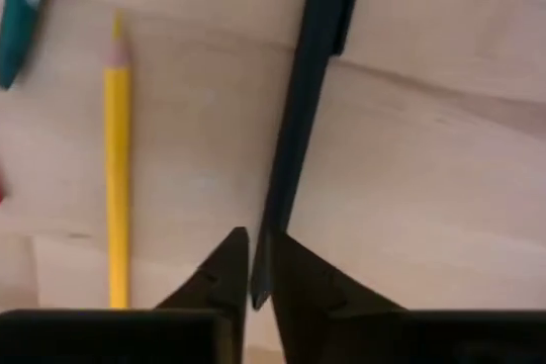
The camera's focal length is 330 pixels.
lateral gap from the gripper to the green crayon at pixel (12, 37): left by 72 mm
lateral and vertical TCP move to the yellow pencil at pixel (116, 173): left by 49 mm; up by 19 mm
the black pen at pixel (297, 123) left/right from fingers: right by 11 mm
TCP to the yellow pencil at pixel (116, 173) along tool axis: 12 mm
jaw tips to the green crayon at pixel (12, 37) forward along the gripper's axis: 6 mm
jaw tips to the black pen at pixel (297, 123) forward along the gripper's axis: 8 mm
